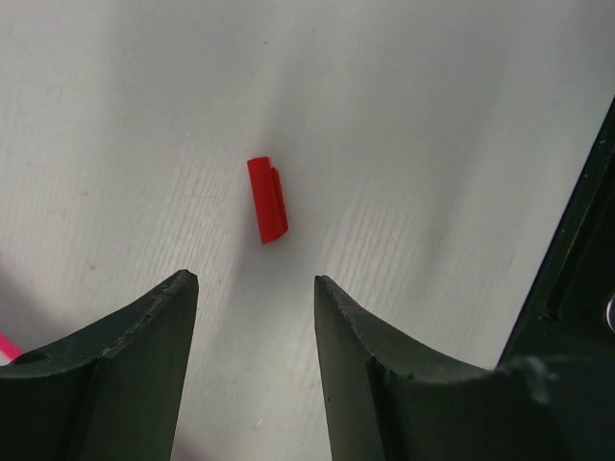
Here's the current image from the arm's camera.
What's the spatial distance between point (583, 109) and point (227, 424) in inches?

9.5

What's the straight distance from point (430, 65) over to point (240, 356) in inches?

6.8

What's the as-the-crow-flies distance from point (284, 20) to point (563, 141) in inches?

5.8

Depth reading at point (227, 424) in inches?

8.7

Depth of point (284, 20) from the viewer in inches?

7.7

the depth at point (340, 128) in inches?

8.1

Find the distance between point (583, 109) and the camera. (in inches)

8.3

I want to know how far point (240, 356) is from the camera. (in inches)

8.5

